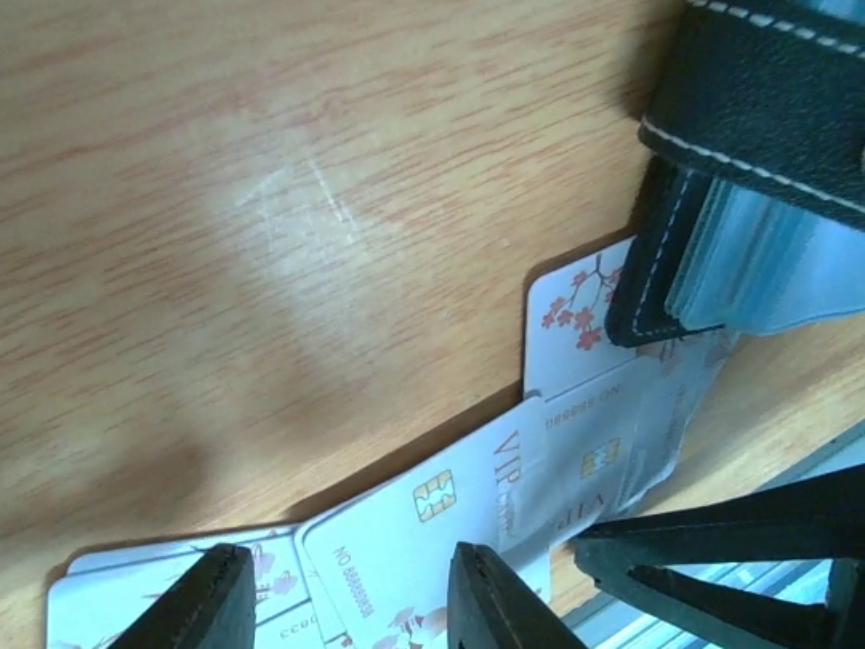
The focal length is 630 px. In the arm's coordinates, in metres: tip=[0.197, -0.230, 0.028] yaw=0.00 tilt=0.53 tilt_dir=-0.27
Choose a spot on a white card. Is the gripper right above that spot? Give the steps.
White card: at (122, 556)
Where the gripper would land: (297, 494)
Error right in the image ~ -0.030 m
Error up in the image ~ 0.002 m
Image right, in the arm's axes = (cos(yaw), sin(yaw)) = (cos(0.00), sin(0.00)) = (1.000, 0.000)
Image up, in the arm's axes = (-sin(yaw), cos(yaw)) = (0.000, 1.000)
Move = error right * image right + error up * image up = -0.030 * (1.000, 0.000) + 0.002 * (0.000, 1.000) = (-0.030, 0.002) m
Target = tip + move = (0.197, -0.230) + (-0.030, 0.002) = (0.167, -0.228) m
Distance to move = sqrt((-0.030)**2 + 0.002**2) = 0.030 m
Lined up (within 0.02 m)? 0.030 >= 0.02, so no
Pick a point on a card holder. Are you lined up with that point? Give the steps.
Card holder: at (756, 108)
Where the gripper would land: (297, 494)
Error right in the image ~ 0.059 m
Error up in the image ~ 0.063 m
Image right, in the arm's axes = (cos(yaw), sin(yaw)) = (cos(0.00), sin(0.00)) = (1.000, 0.000)
Image up, in the arm's axes = (-sin(yaw), cos(yaw)) = (0.000, 1.000)
Move = error right * image right + error up * image up = 0.059 * (1.000, 0.000) + 0.063 * (0.000, 1.000) = (0.059, 0.063) m
Target = tip + move = (0.197, -0.230) + (0.059, 0.063) = (0.256, -0.167) m
Distance to move = sqrt(0.059**2 + 0.063**2) = 0.086 m
Lined up (within 0.02 m)? 0.086 >= 0.02, so no
